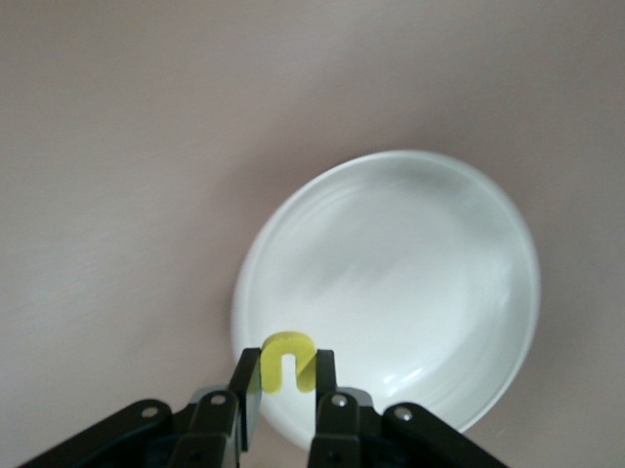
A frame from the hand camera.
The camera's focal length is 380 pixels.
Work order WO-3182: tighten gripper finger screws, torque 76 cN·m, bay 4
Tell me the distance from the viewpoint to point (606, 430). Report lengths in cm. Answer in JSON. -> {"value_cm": 31.1}
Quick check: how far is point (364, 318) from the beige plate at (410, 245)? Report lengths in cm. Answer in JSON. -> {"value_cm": 5.8}
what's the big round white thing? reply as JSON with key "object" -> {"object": "plate"}
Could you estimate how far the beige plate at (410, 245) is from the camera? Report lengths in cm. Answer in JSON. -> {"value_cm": 25.4}
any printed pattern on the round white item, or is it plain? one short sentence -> It's plain, with no printed pattern.
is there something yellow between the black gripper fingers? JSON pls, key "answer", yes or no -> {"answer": "yes"}
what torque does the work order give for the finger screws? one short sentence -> The work order gives a torque of 76 cN·m.
